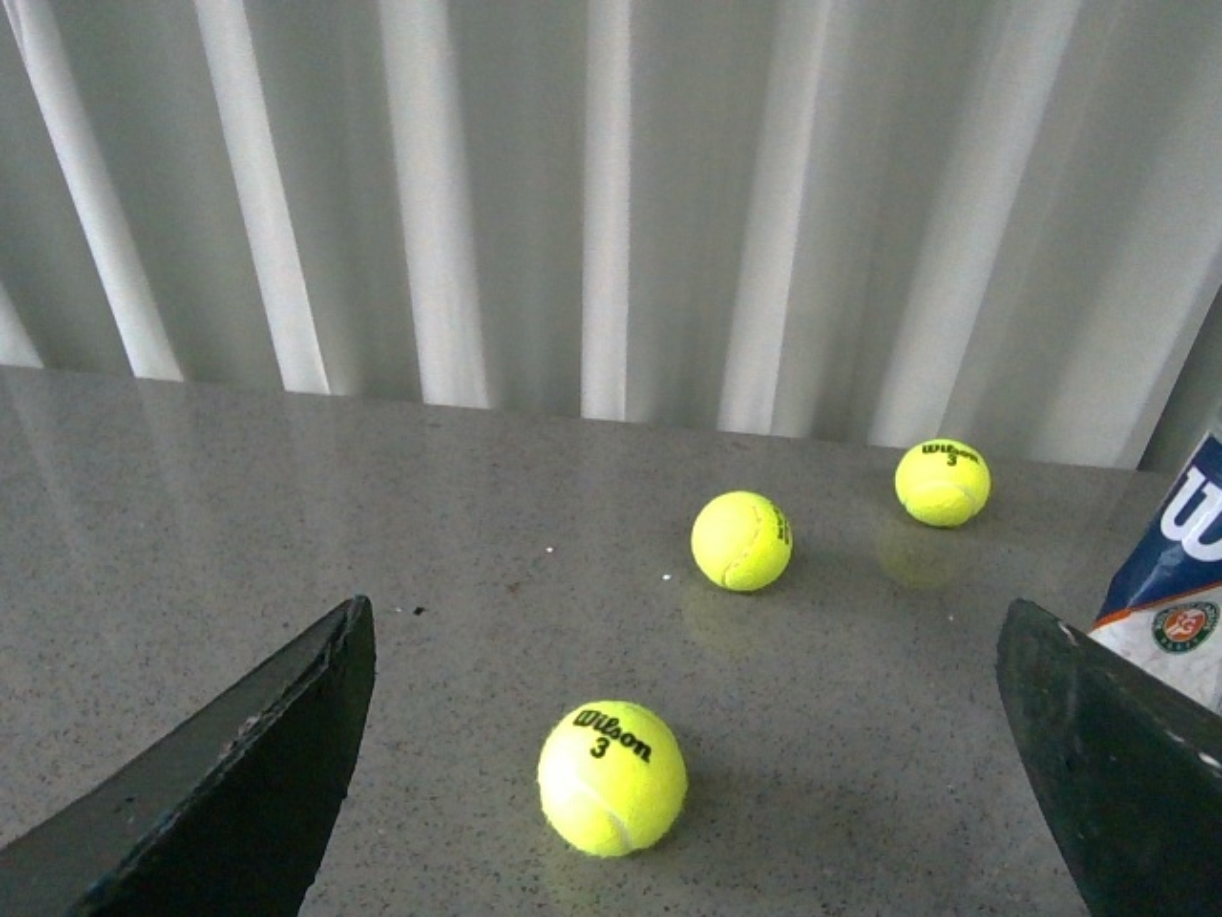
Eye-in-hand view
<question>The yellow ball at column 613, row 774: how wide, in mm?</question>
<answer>Approx. 66 millimetres</answer>
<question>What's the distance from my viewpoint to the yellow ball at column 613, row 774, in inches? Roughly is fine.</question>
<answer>Approx. 13 inches</answer>
